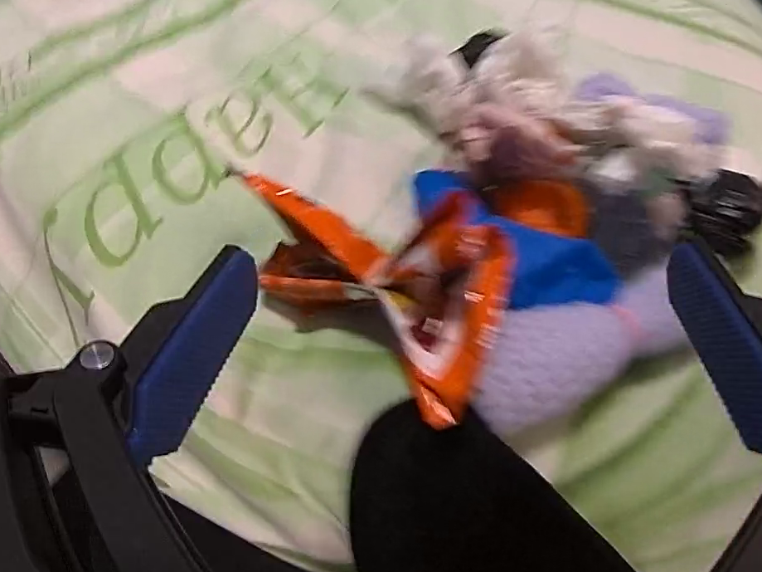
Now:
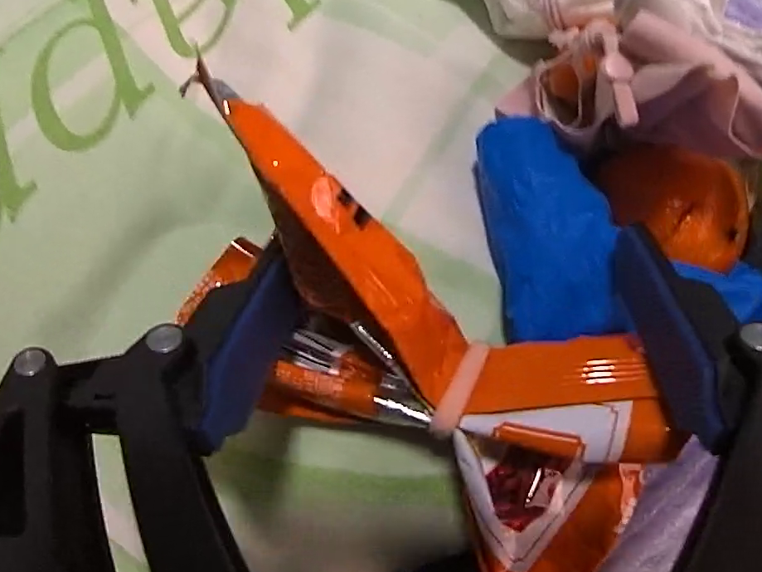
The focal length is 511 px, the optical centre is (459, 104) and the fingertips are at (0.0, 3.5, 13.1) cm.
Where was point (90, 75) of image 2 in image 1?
[188, 163]
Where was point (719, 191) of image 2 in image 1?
[553, 196]
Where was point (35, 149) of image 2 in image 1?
[159, 201]
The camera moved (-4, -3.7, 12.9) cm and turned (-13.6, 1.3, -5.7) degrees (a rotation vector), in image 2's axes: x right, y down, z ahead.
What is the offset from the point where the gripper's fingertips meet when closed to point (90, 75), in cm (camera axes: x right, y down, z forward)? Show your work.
Same point in image 1: (188, 163)
Lens distortion: too large to triangulate
Estimated depth: about 14.9 cm
Right of the camera: about -13.3 cm
Down from the camera: about -1.0 cm
Offset = (right, down, depth) - fingertips = (-13.3, -1.0, 14.9) - (0.0, 3.5, 13.1) = (-13.3, -4.5, 1.8) cm
If I closed now, would that point be between the fingertips? no
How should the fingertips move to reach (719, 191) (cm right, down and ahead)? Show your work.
Same point in image 1: (553, 196)
Lens distortion: too large to triangulate
Estimated depth: about 14.0 cm
Right of the camera: about 7.9 cm
Down from the camera: about 2.7 cm
Offset = (right, down, depth) - fingertips = (7.9, 2.7, 14.0) - (0.0, 3.5, 13.1) = (7.9, -0.8, 0.9) cm
If I closed now, would that point be between the fingertips? no
